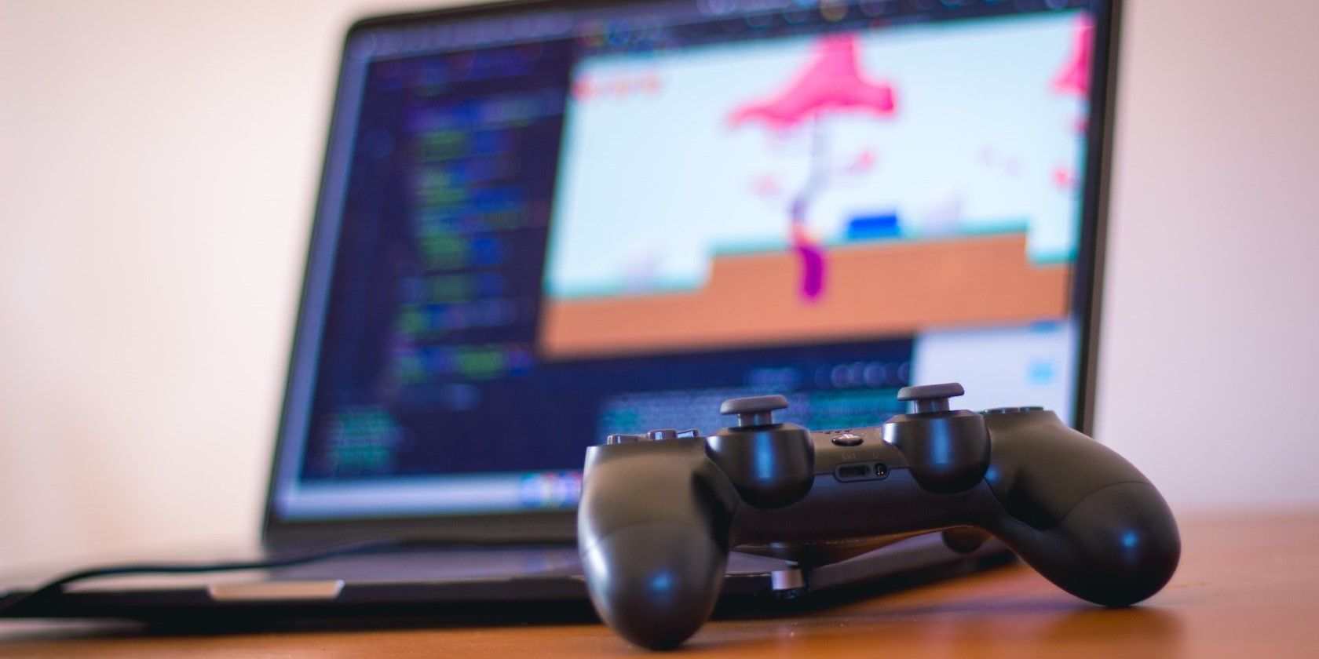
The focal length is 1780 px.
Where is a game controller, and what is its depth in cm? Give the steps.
Pixel: (857, 500)
Endpoints: (578, 515), (1158, 494)
Span in pixels = √((1158 - 578)² + (515 - 494)²) = 580 px
Physical span ≈ 15.5 cm
Distance from the camera = focal length × physical span / span in pixels = 1780 × 15.5 / 580 = 47.6 cm
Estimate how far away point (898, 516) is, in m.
0.485
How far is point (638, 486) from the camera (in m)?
0.465
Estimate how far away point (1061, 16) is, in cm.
68.2
